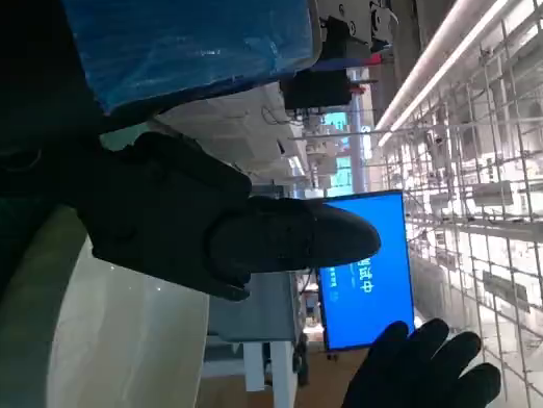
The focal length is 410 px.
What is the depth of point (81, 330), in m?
0.29
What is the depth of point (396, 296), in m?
1.41
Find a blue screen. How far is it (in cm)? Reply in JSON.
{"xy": [363, 273], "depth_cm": 141.4}
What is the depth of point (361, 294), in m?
1.41
